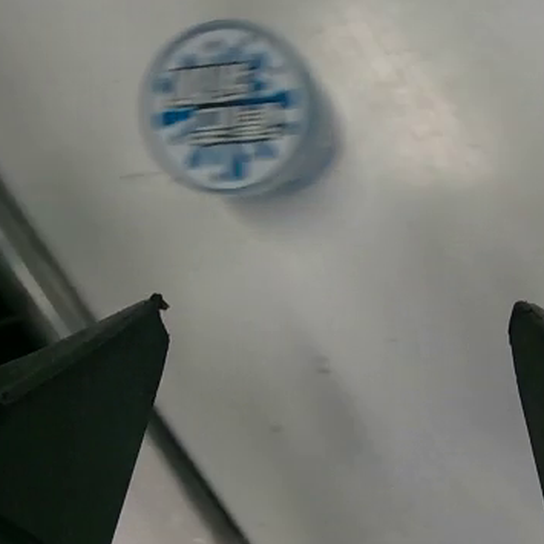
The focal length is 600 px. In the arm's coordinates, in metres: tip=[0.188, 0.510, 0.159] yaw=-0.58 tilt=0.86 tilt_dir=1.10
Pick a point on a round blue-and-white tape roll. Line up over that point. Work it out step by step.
Round blue-and-white tape roll: pixel (235, 124)
Spot straight below the gripper: (386, 273)
Error right in the picture: about -0.048 m
Error up in the picture: about 0.059 m
Picture right, in the arm's axes = (cos(yaw), sin(yaw)) = (cos(-0.58), sin(-0.58)) = (0.836, -0.548)
Picture up, in the arm's axes = (-sin(yaw), cos(yaw)) = (0.548, 0.836)
Move = error right * picture right + error up * picture up = -0.048 * (0.836, -0.548) + 0.059 * (0.548, 0.836) = (-0.008, 0.076) m
Goal = tip + move = (0.188, 0.510) + (-0.008, 0.076) = (0.180, 0.586) m
Distance to move = sqrt((-0.008)^2 + 0.076^2) = 0.076 m
Lined up already (within 0.02 m)? 0.076 >= 0.02, so no
